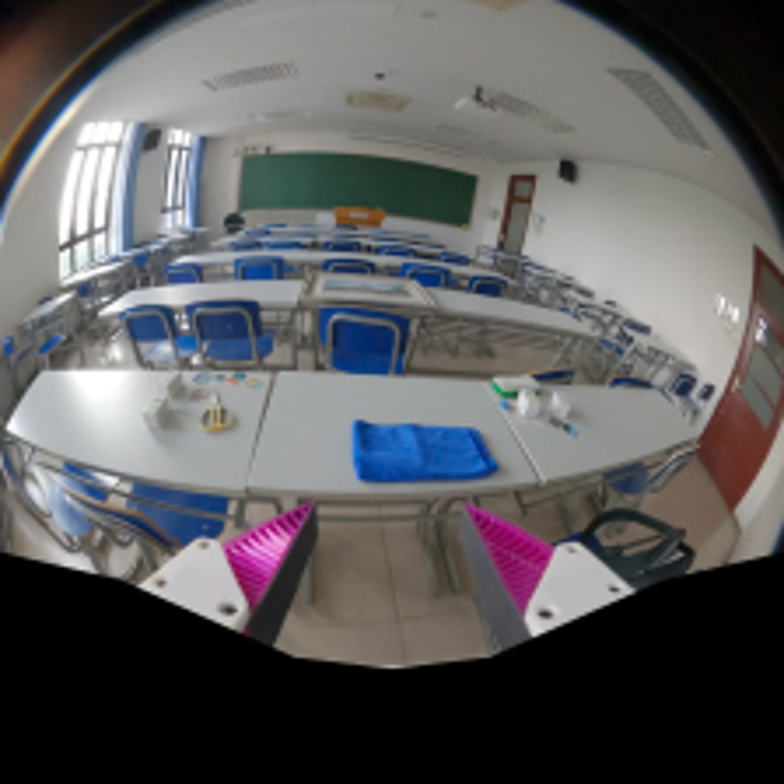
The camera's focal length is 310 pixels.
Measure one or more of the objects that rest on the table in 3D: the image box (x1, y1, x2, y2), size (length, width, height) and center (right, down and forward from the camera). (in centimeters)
1. blue towel: [354, 420, 497, 483], [29.5, 14.4, 2.3], [6.8, 12.4, 62.5] cm

